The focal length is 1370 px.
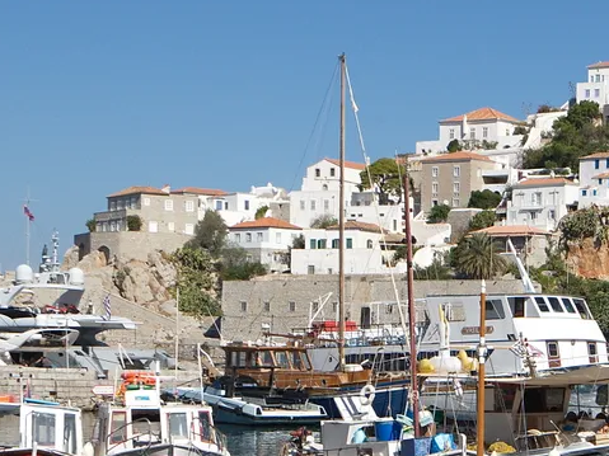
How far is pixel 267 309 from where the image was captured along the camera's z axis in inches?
3113

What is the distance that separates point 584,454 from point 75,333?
50.0 meters

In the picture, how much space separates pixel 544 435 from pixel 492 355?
12092 millimetres

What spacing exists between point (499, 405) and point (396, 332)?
984 inches

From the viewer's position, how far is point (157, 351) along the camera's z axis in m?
70.4

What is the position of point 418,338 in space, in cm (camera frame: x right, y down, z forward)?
(332, 322, 3971)

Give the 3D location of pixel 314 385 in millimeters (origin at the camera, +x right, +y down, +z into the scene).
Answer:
(349, 5336, 46464)

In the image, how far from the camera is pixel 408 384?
33.1 m

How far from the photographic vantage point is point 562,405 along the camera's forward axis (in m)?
24.5

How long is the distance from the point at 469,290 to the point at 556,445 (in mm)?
43864

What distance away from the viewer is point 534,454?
71.4 ft

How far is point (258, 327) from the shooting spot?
258 feet

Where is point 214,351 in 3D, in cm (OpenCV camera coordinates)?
(-485, 674, 7557)

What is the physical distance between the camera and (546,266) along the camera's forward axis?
78752mm

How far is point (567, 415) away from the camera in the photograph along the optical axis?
24.7 m

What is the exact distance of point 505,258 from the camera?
255ft
